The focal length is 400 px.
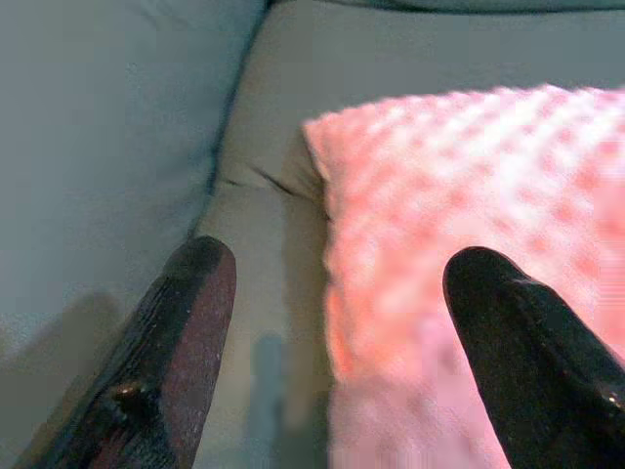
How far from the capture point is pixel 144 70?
236 millimetres

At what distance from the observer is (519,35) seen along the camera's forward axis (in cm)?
38.0

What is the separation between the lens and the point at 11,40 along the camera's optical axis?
180 millimetres

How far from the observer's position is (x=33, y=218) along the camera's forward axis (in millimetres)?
175

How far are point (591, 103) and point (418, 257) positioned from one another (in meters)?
0.12

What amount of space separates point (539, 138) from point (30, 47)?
0.24 m

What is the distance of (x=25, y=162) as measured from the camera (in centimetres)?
17.8

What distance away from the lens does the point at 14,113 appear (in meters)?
0.18

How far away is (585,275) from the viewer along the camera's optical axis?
13.9 cm

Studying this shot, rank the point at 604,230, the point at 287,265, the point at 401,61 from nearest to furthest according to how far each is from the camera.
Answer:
the point at 604,230 → the point at 287,265 → the point at 401,61

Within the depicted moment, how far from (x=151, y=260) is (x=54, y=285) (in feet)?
0.19

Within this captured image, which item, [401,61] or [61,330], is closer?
[61,330]

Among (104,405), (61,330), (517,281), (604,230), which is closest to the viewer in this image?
(104,405)

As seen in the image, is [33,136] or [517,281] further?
[33,136]

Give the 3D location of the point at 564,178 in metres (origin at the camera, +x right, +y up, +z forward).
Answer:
(0.102, 0.023, 0.162)

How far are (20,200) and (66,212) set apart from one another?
0.74 inches

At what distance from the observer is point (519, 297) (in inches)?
2.93

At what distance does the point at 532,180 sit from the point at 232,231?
180mm

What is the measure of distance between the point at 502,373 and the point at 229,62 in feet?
1.10

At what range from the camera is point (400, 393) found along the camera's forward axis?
0.14m

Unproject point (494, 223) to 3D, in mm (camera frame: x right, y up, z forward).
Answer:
(69, 4, 155)

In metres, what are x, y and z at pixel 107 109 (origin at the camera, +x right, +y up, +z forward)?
(-0.114, 0.067, 0.213)

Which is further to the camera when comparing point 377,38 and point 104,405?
point 377,38
